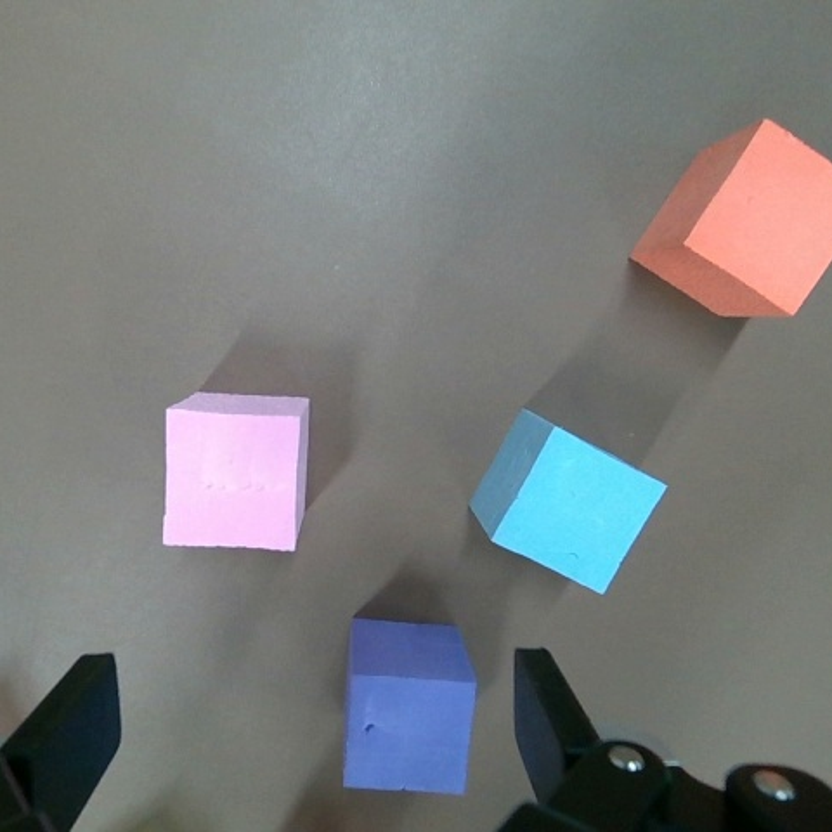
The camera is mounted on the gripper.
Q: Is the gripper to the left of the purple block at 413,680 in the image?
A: yes
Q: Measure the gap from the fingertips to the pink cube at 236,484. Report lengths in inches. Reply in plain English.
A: Distance from the fingertips to the pink cube at 236,484: 5.8 inches.
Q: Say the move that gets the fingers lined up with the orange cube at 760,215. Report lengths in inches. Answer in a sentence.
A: Lining up the fingers on the orange cube at 760,215 means moving them 7.2 inches to the right and 5.2 inches up.
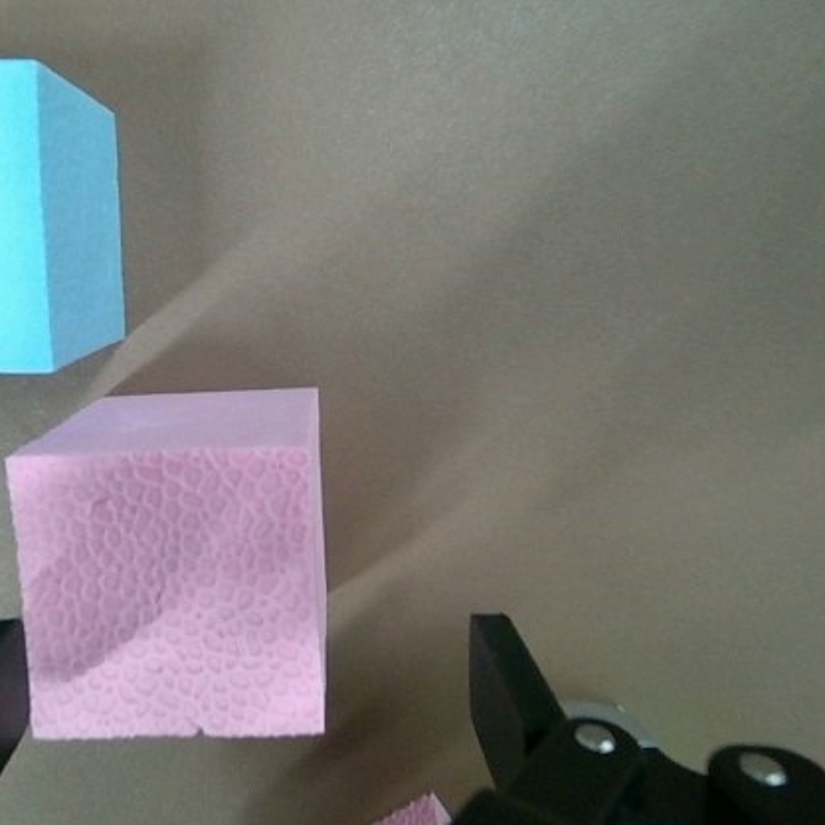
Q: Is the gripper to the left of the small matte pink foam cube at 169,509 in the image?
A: no
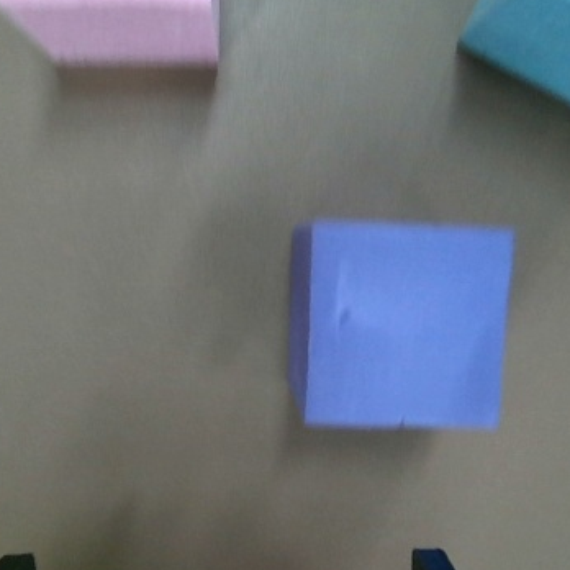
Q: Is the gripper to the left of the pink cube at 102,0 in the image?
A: no
